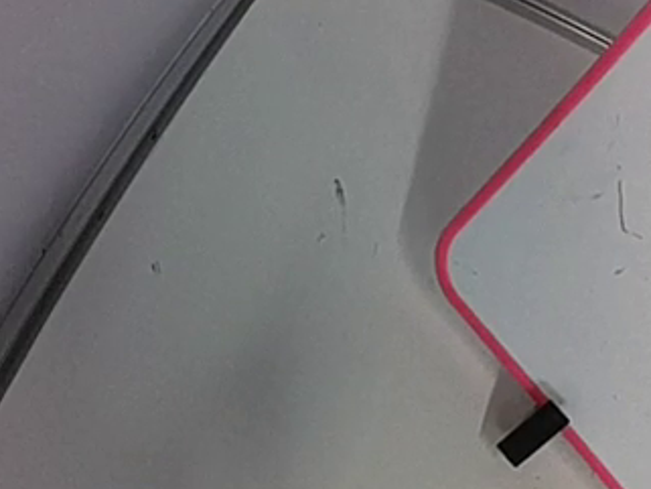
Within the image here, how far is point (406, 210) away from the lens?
0.35 meters

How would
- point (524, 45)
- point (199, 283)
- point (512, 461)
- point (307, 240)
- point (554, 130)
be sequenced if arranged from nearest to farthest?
point (554, 130), point (512, 461), point (199, 283), point (307, 240), point (524, 45)

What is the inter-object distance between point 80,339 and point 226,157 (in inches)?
4.70

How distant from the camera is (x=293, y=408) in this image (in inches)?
11.43

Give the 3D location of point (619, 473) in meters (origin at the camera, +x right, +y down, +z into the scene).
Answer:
(0.127, 0.100, 0.271)

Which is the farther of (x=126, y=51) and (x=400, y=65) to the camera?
(x=400, y=65)

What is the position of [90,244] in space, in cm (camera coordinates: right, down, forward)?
(-11.0, 0.1, 31.1)

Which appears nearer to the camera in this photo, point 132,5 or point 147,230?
point 132,5

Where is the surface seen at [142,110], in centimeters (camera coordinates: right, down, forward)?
(-9.8, -7.1, 35.6)

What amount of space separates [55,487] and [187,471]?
5.5cm

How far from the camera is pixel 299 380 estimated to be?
0.30m

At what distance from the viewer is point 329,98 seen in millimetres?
380

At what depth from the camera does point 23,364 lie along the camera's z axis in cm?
27.4

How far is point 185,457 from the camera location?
270 millimetres

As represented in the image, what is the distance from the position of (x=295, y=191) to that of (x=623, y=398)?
184 millimetres

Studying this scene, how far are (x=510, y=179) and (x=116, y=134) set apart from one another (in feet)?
0.66

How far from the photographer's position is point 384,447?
0.29 meters

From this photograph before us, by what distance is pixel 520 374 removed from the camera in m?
0.29

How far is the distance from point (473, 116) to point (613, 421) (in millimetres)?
201

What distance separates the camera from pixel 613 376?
0.866ft

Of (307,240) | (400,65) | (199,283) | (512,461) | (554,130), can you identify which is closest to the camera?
(554,130)

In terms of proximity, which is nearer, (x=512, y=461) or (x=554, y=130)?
(x=554, y=130)

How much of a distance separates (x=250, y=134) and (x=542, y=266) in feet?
0.55
